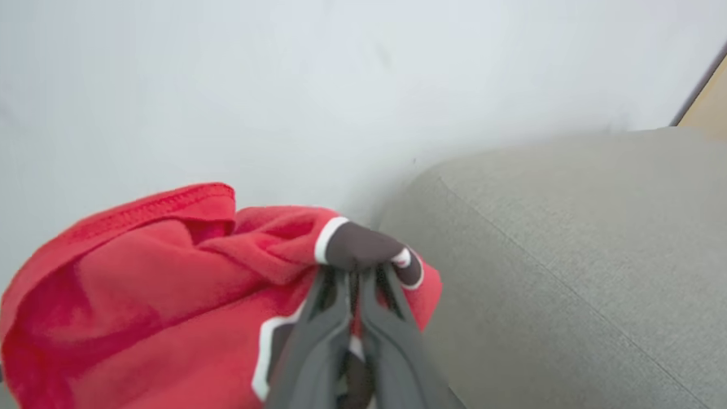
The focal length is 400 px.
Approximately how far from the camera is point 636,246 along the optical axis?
458mm

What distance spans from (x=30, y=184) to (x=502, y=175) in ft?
1.82

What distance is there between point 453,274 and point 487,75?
15.32 inches

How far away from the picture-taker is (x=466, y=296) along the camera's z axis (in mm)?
490

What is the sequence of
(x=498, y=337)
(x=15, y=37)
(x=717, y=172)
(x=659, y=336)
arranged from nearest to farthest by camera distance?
1. (x=15, y=37)
2. (x=659, y=336)
3. (x=498, y=337)
4. (x=717, y=172)

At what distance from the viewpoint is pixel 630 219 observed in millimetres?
498

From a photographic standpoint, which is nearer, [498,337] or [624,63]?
[498,337]

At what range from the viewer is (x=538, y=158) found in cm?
59.2

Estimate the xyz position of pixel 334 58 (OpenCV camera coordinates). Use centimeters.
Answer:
(-3.7, -18.5, 51.5)

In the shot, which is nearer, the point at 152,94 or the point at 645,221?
the point at 152,94

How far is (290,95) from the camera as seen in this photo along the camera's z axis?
0.51 meters

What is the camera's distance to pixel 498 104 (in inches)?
30.86

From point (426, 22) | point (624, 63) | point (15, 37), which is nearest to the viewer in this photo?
point (15, 37)

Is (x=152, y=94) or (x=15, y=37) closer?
(x=15, y=37)

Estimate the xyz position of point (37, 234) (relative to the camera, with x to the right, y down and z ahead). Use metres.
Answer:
(-0.362, 0.032, 0.414)

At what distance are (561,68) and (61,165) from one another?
862 mm

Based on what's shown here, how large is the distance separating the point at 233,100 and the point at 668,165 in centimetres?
69.2

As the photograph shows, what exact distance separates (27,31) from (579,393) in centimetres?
61.1

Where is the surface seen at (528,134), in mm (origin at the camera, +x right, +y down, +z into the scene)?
(369, -156, 912)

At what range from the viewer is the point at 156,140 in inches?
17.29

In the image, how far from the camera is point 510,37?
0.69m

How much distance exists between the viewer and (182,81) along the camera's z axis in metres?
0.42

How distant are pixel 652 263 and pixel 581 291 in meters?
0.09
